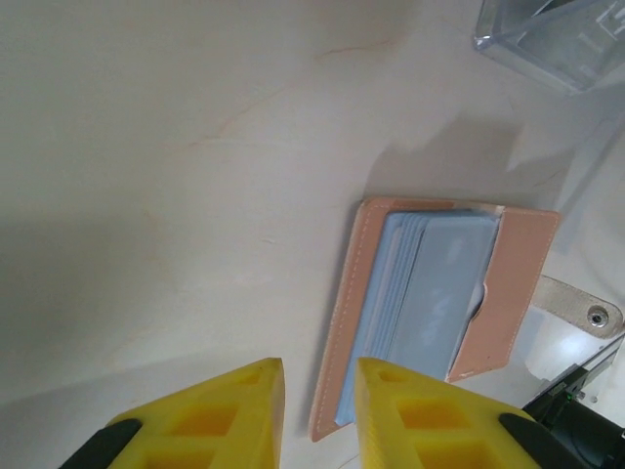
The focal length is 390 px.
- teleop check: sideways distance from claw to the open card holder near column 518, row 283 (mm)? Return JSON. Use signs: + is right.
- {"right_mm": 117}
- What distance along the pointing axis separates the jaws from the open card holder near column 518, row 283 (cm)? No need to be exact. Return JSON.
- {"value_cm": 12}
